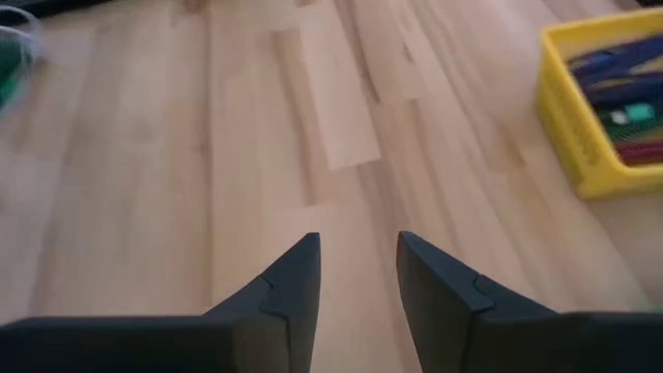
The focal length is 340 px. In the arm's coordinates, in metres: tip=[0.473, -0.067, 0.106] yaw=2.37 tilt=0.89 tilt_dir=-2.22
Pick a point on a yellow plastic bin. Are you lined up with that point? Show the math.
Yellow plastic bin: at (606, 104)
Spot straight below the gripper: (373, 309)
Gap right in the image ≈ 0.156 m
Gap up in the image ≈ 0.115 m
Image right, in the arm's axes = (cos(yaw), sin(yaw)) = (cos(2.37), sin(2.37)) = (-0.717, 0.697)
Image up, in the arm's axes = (-sin(yaw), cos(yaw)) = (-0.697, -0.717)
Move = gap right * image right + gap up * image up = 0.156 * (-0.717, 0.697) + 0.115 * (-0.697, -0.717) = (-0.192, 0.026) m
Goal = tip + move = (0.473, -0.067) + (-0.192, 0.026) = (0.281, -0.041) m
Distance to move = sqrt((-0.192)^2 + 0.026^2) = 0.194 m
Lined up (within 0.02 m)? 0.194 >= 0.02, so no
